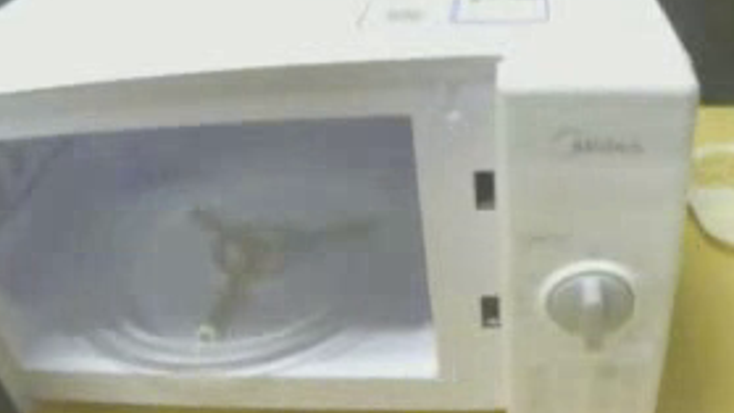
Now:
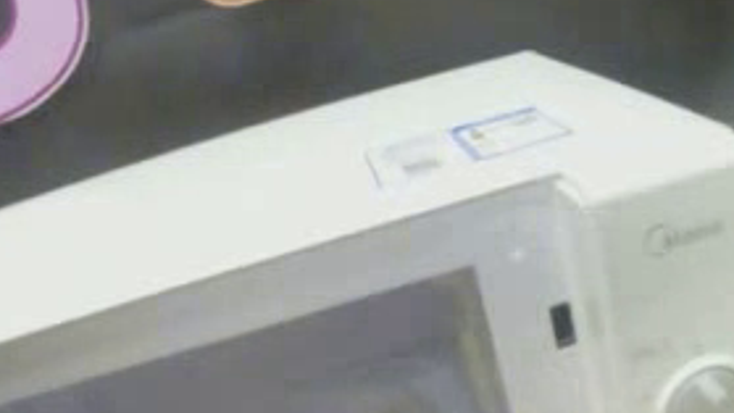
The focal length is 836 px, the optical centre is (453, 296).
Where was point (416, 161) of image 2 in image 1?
[402, 10]
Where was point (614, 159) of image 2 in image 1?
[558, 55]
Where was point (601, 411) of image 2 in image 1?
[503, 279]
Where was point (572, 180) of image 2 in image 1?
[508, 65]
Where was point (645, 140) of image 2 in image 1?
[601, 45]
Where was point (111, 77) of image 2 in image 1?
out of view
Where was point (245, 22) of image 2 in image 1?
out of view
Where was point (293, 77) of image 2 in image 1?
out of view
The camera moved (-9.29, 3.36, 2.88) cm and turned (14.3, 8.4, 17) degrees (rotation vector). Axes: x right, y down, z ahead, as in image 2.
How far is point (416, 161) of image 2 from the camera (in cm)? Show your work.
Match in image 1: (402, 10)
Lens distortion: too large to triangulate
Estimated depth ≈ 37.9 cm
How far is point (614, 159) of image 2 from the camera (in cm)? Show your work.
Match in image 1: (558, 55)
Lens distortion: too large to triangulate
Estimated depth ≈ 32.9 cm
